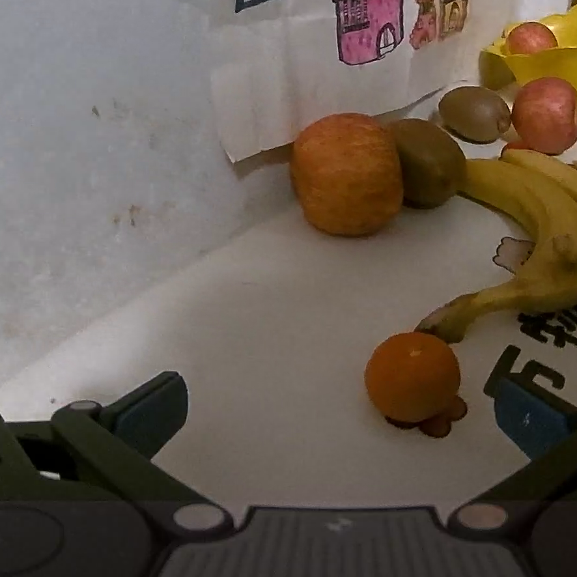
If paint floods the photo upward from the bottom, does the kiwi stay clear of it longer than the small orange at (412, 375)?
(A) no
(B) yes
B

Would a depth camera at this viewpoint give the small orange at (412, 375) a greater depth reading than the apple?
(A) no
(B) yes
A

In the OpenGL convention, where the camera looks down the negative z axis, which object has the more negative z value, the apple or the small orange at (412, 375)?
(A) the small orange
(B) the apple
B

